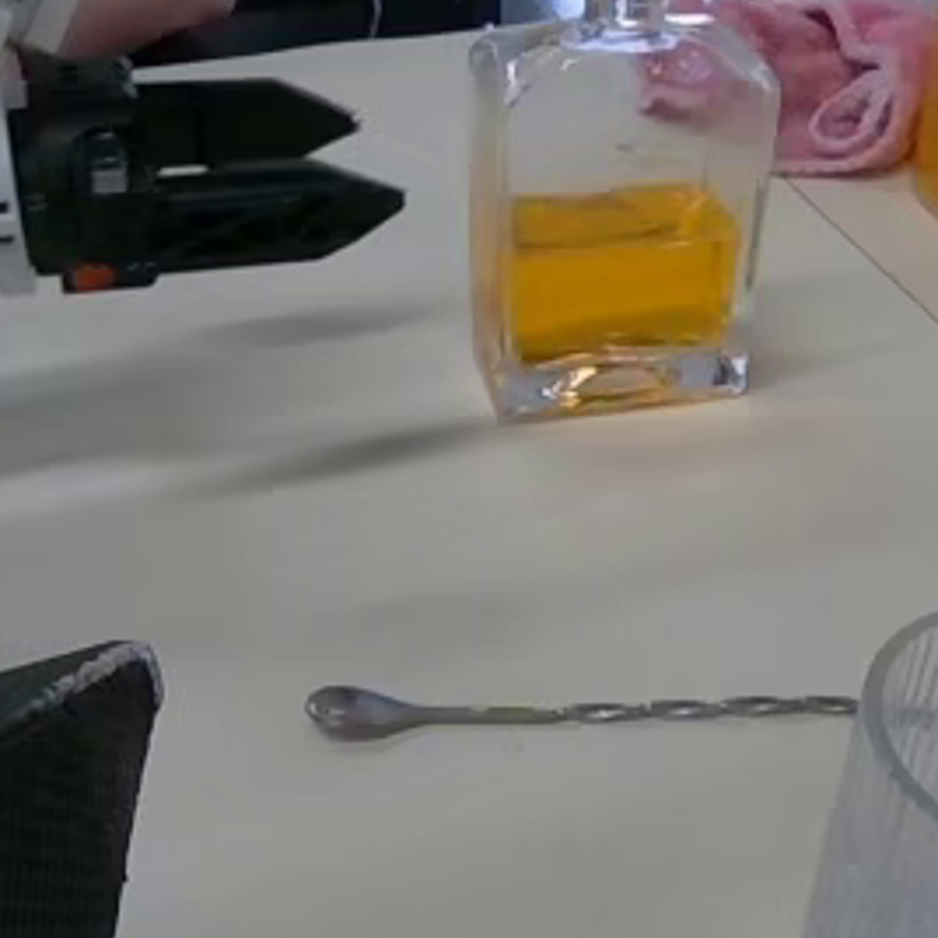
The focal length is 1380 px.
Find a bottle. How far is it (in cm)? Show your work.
Position in the image: (624, 120)
Edges: (475, 160), (772, 156)
Apparent size = √((772 - 475)² + (160 - 156)²) = 297 px
Actual size ≈ 9.3 cm
Distance = focal length · actual size / apparent size = 1380 · 9.3 / 297 = 43.2 cm
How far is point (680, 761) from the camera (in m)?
0.362
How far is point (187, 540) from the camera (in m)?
0.425
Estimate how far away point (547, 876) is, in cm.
33.3
